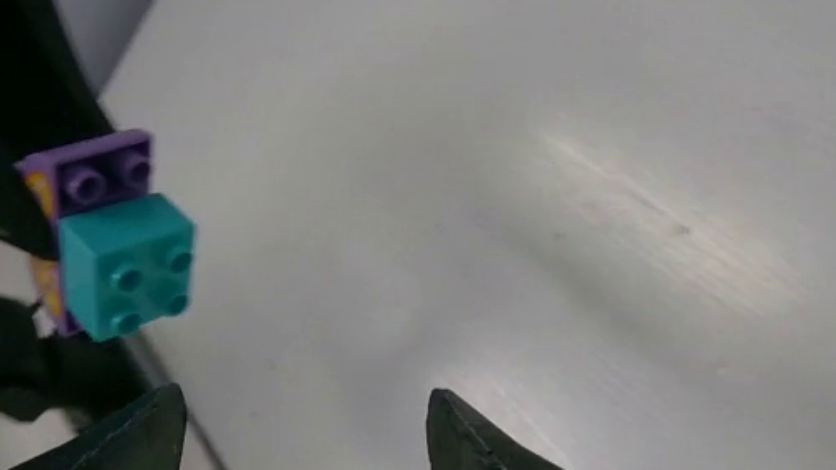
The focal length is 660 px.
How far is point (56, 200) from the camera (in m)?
0.178
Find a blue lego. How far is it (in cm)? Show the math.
Position in the image: (125, 252)
Opposite edges: (63, 284), (193, 249)
Apparent size = sqrt((193 - 63)**2 + (284 - 249)**2) = 135 px
Actual size ~ 3.9 cm
Depth = focal length * actual size / apparent size = 660 * 3.9 / 135 = 19.1 cm
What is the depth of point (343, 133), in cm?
48.1
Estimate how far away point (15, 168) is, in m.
0.181
